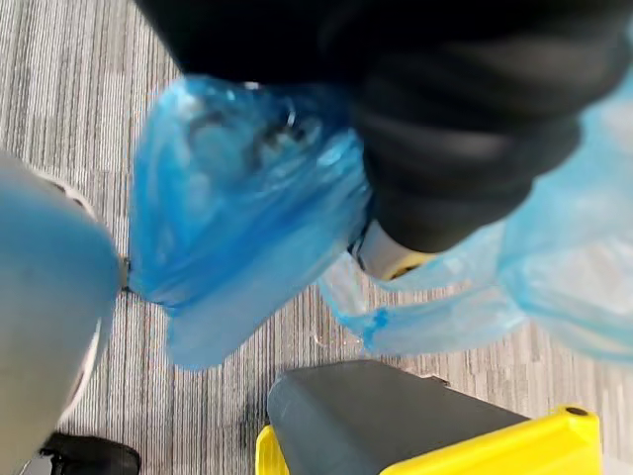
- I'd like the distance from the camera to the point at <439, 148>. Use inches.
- Roughly 2.2 in.
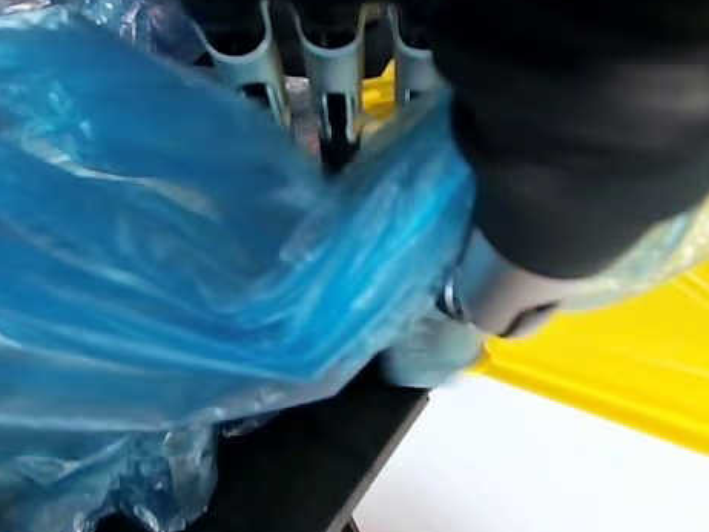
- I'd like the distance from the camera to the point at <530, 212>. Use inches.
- Roughly 3.0 in.
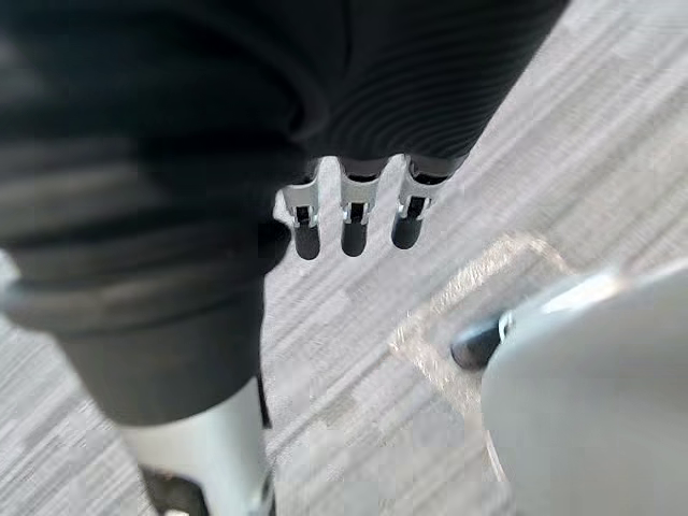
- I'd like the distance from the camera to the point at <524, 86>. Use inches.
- Roughly 22.3 in.
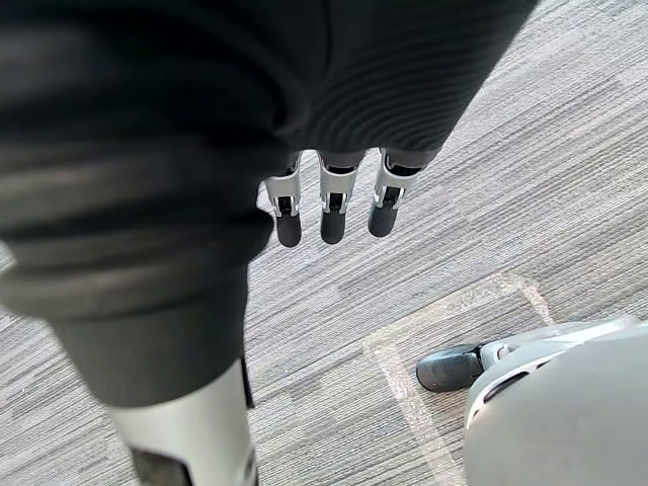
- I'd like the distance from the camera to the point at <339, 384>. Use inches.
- Roughly 22.9 in.
